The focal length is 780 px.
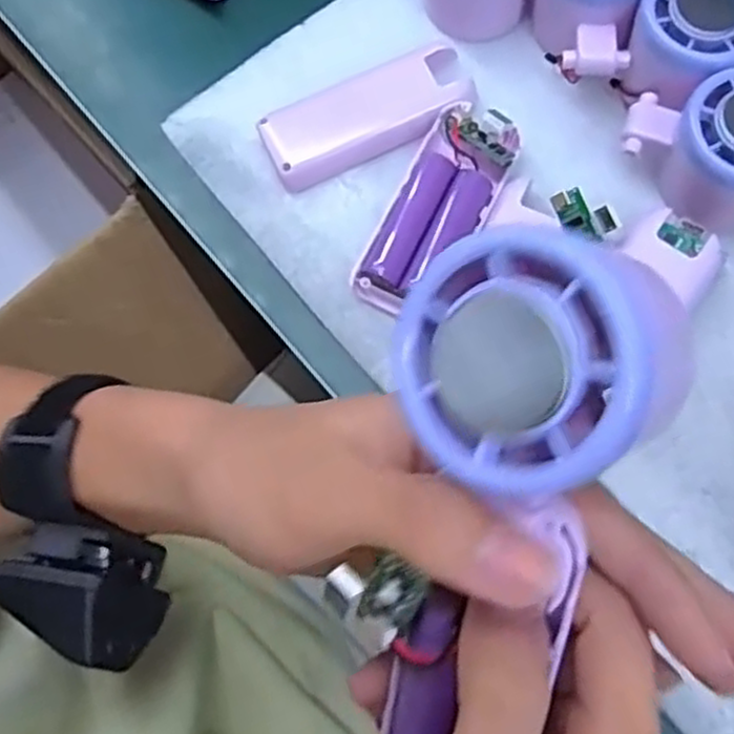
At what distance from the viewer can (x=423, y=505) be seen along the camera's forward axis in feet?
0.578

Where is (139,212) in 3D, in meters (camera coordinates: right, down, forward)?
(-0.140, -0.097, 0.492)

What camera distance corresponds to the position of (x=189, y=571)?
0.422m

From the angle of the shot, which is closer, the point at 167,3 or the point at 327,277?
the point at 327,277

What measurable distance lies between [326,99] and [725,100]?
0.185 m

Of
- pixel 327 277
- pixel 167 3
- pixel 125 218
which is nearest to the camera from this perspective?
pixel 327 277

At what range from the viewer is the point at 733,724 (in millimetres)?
304

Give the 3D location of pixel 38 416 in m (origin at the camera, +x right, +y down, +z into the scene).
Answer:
(-0.113, 0.016, 0.284)

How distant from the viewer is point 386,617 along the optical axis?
206mm

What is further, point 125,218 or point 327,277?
point 125,218

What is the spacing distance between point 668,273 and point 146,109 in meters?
0.273

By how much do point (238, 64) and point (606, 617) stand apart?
32.7cm

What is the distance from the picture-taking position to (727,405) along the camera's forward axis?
33.2 cm

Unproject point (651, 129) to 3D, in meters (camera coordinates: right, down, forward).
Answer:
(0.127, -0.106, 0.333)

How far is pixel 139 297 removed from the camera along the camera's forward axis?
0.506m

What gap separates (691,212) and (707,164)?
3.5cm

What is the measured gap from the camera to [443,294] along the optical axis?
0.168 metres

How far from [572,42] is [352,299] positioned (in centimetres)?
16.1

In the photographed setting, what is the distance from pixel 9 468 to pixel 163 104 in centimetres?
20.9

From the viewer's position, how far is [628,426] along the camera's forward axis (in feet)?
0.497

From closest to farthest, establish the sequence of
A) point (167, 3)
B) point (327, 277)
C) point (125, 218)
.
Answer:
point (327, 277) → point (167, 3) → point (125, 218)

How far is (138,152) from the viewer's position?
0.409 metres
